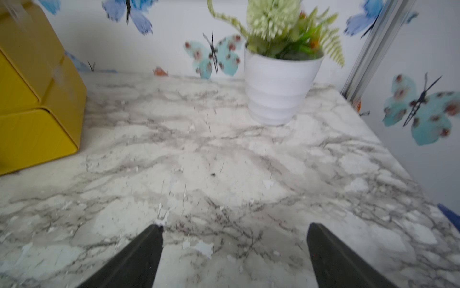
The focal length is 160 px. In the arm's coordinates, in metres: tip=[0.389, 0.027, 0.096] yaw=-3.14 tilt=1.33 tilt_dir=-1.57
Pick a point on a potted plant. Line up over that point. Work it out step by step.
Potted plant: at (282, 86)
Where the gripper would land: (228, 276)
Gap right in the image ≈ 0.074 m
Gap up in the image ≈ 0.201 m
Image right, in the arm's axes = (cos(yaw), sin(yaw)) = (cos(-3.14), sin(-3.14)) = (-1.000, -0.002)
Image up, in the arm's axes = (-sin(yaw), cos(yaw)) = (0.002, -1.000)
Move = gap right × image right + gap up × image up = 0.074 × (-1.000, -0.002) + 0.201 × (0.002, -1.000) = (-0.074, -0.201) m
New position = tip + move = (0.389, 0.027) + (-0.074, -0.201) = (0.315, -0.174) m
Length of the move = √((-0.074)² + (-0.201)²) = 0.214 m
Already lined up (within 0.02 m)? 0.214 ≥ 0.02, so no
